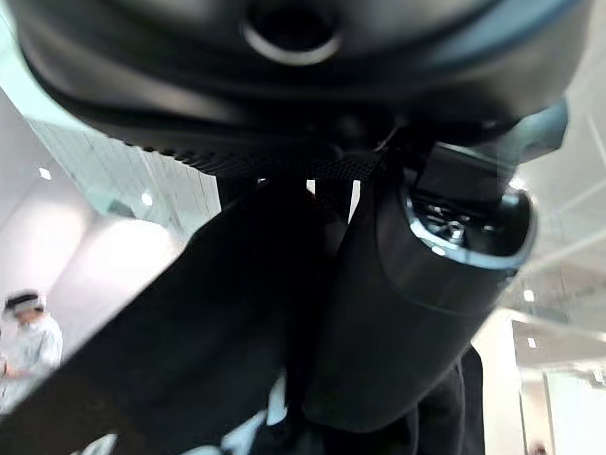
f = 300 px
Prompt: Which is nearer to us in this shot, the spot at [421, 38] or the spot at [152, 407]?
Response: The spot at [421, 38] is closer to the camera.

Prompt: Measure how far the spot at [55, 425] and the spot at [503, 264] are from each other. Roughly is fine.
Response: roughly 13 centimetres

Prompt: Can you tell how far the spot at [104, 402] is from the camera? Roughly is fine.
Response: 9 centimetres or so.

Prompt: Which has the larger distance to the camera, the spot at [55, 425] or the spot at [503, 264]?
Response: The spot at [55, 425] is more distant.

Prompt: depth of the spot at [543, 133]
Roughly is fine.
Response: 6 centimetres.

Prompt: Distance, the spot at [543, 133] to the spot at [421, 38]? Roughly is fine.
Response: Best guess: 4 centimetres.

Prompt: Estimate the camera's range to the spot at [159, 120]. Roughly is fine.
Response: The depth is 6 centimetres.

